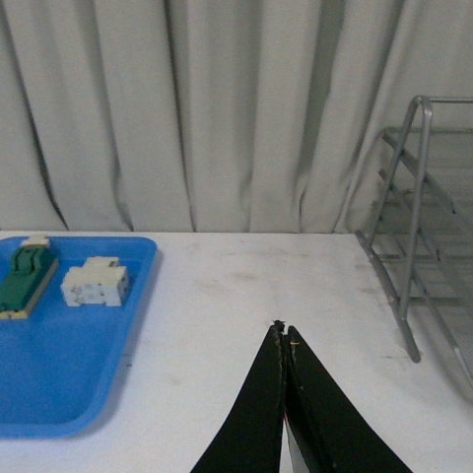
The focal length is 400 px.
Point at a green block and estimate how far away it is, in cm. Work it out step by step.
Location: (23, 280)
Endpoints: (2, 318), (47, 239)
Size in the image = sqrt((47 - 2)**2 + (318 - 239)**2) = 91 px
Real size ~ 12.4 cm
Depth = focal length * real size / size in the image = 400 * 12.4 / 91 = 54.5 cm
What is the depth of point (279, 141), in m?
0.559
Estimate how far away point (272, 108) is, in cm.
52.9
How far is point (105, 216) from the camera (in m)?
0.648
